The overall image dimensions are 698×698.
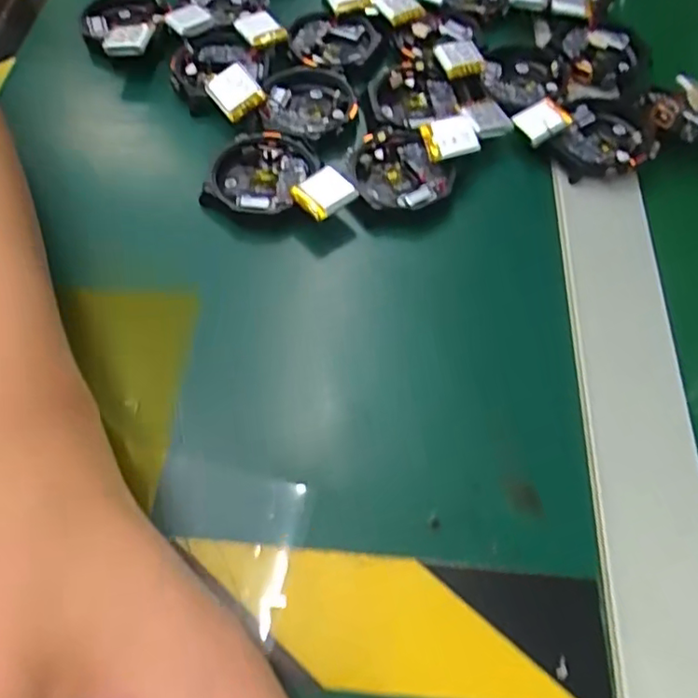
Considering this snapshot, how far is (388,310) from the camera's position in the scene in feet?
0.99

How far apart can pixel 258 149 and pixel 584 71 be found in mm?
176

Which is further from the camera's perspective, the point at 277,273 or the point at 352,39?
the point at 352,39

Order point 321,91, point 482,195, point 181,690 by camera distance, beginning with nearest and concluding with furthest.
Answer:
point 181,690 < point 482,195 < point 321,91

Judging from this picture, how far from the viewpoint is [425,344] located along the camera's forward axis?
31.5 cm

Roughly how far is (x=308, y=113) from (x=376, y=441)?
0.18 metres

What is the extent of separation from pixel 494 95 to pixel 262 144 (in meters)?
0.12

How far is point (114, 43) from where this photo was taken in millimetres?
304

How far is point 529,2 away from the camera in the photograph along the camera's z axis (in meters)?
0.33

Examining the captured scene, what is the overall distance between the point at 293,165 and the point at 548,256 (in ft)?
0.43

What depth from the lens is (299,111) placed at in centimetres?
30.0

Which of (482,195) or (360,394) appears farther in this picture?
(360,394)

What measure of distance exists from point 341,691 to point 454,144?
221 millimetres

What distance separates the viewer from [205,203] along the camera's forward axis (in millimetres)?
269

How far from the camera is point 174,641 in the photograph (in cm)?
12.8

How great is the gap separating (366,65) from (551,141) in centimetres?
10.3

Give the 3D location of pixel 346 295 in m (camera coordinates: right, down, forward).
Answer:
(-0.001, -0.026, 0.292)

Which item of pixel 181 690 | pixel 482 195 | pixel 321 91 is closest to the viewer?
pixel 181 690

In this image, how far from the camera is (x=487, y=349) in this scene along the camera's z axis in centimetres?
31.5

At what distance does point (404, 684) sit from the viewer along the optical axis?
17.9cm

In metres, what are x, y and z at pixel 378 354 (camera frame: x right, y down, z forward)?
(0.015, 0.003, 0.317)

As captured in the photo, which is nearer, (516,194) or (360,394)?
(516,194)

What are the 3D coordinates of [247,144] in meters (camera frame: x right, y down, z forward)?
(-0.047, -0.095, 0.281)
